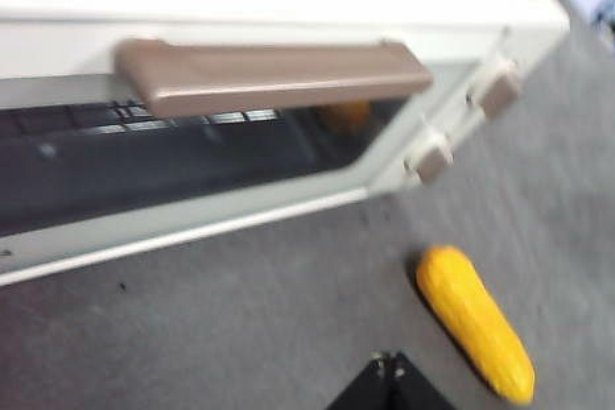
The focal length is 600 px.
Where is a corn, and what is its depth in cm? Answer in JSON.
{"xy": [477, 324], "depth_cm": 44.6}
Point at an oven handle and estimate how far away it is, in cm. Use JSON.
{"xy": [275, 73], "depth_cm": 22.1}
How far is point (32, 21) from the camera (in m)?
0.173
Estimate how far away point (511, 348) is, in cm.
44.8
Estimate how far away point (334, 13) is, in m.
0.241
